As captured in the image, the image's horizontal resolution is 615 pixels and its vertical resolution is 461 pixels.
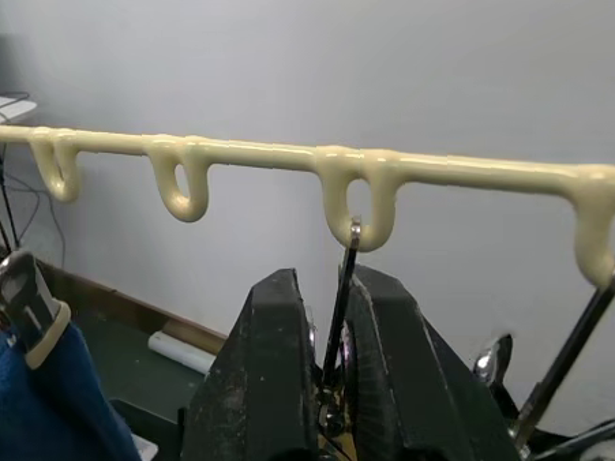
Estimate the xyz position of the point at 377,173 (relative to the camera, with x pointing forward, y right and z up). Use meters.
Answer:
(0.094, 0.012, 0.010)

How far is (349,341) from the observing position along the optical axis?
0.283 feet

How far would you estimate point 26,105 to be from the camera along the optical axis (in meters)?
0.94

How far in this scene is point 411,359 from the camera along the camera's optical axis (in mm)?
72

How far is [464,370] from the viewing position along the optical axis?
7.2cm

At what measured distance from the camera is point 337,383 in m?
0.09

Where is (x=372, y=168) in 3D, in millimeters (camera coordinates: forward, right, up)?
(94, 11, 11)

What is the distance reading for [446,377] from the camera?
70 mm

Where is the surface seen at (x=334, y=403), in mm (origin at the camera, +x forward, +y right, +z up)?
(89, 4, -29)

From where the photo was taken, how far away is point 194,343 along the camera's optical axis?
1.12m

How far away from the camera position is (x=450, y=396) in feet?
0.22

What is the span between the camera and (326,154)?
0.10m
